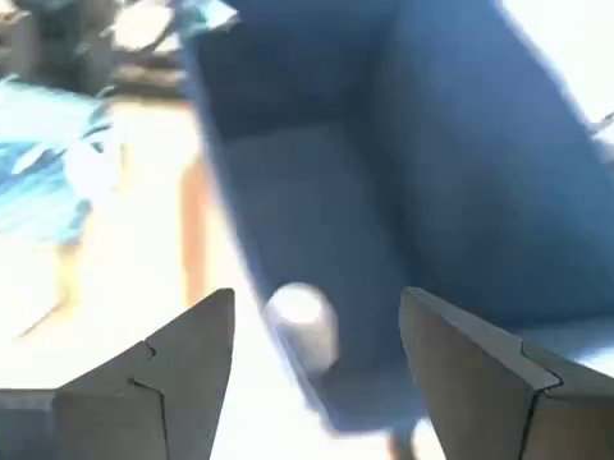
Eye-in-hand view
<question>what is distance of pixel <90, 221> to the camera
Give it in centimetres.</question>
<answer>43.8 centimeters</answer>
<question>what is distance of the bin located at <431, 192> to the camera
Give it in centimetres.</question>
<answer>46.2 centimeters</answer>
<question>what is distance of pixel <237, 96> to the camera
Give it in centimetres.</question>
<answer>45.8 centimeters</answer>
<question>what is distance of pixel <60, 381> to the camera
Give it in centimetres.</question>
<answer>36.8 centimeters</answer>
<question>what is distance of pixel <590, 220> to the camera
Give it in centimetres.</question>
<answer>33.1 centimeters</answer>
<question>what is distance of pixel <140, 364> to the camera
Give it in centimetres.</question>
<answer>6.3 centimeters</answer>
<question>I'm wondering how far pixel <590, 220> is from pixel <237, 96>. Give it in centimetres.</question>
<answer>35.1 centimeters</answer>
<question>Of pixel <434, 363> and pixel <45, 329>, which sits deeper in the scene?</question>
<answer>pixel <45, 329></answer>
